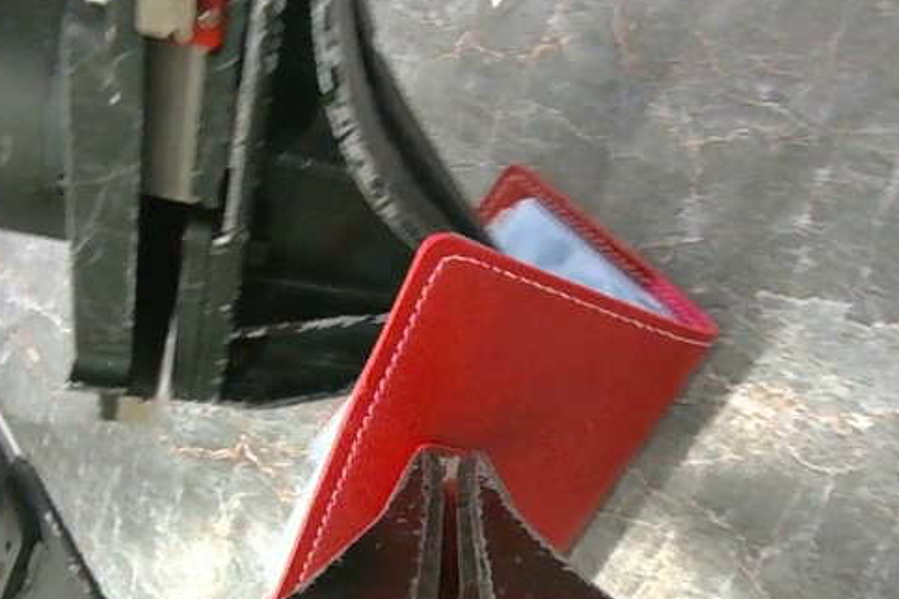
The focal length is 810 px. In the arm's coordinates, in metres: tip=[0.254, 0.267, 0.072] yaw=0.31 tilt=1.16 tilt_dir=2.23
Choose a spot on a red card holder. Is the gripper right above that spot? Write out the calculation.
Red card holder: at (527, 372)
Where the gripper would land: (568, 473)
Gap right in the picture ≈ 0.008 m, ignoring height (the point only appears left of the landing spot because of the viewpoint)
Gap up in the picture ≈ 0.018 m
Picture right, in the arm's axes = (cos(yaw), sin(yaw)) = (cos(0.31), sin(0.31)) = (0.952, 0.305)
Picture up, in the arm's axes = (-sin(yaw), cos(yaw)) = (-0.305, 0.952)
Move = gap right × picture right + gap up × picture up = 0.008 × (0.952, 0.305) + 0.018 × (-0.305, 0.952) = (0.002, 0.020) m
Target = tip + move = (0.254, 0.267) + (0.002, 0.020) = (0.256, 0.287) m
Length of the move = √(0.002² + 0.020²) = 0.02010 m
Lined up (within 0.02 m)? 0.02010 ≥ 0.02, so no
